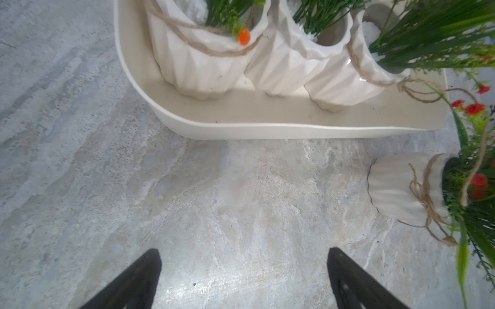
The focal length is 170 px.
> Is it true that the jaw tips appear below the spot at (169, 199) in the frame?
yes
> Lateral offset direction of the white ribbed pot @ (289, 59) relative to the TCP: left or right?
right
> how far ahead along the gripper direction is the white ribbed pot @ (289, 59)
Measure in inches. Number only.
4.5
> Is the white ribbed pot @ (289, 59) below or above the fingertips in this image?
above
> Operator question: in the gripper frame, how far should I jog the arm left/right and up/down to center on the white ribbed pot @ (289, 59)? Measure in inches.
right: 1.6, up: 3.6
